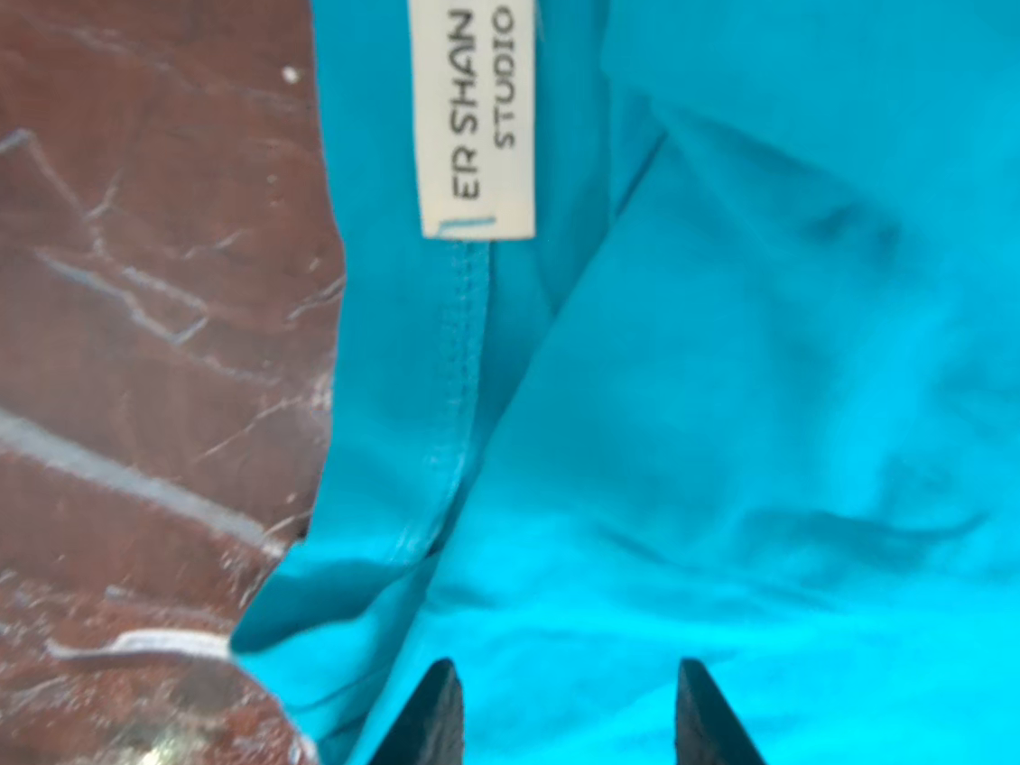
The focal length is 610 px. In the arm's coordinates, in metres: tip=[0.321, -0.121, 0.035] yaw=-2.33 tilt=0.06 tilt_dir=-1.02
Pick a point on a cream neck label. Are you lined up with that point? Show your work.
Cream neck label: pixel (477, 65)
Where the gripper would land: (558, 593)
Error right in the picture ≈ -0.010 m
Error up in the picture ≈ 0.084 m
Picture right, in the arm's axes = (cos(yaw), sin(yaw)) = (cos(-2.33), sin(-2.33)) = (-0.688, -0.725)
Picture up, in the arm's axes = (-sin(yaw), cos(yaw)) = (0.725, -0.688)
Move = error right × picture right + error up × picture up = -0.010 × (-0.688, -0.725) + 0.084 × (0.725, -0.688) = (0.068, -0.051) m
New position = tip + move = (0.321, -0.121) + (0.068, -0.051) = (0.389, -0.172) m
Length of the move = √(0.068² + (-0.051)²) = 0.085 m
Lined up (within 0.02 m)? 0.085 ≥ 0.02, so no
